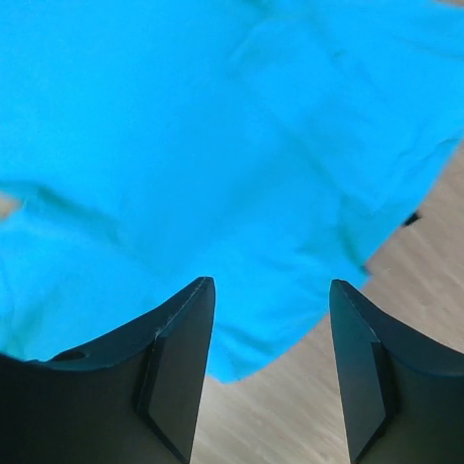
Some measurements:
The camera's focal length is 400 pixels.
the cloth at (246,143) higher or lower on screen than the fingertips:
higher
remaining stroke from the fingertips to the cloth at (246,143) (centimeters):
17.4
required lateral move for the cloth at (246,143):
left
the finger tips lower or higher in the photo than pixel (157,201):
lower
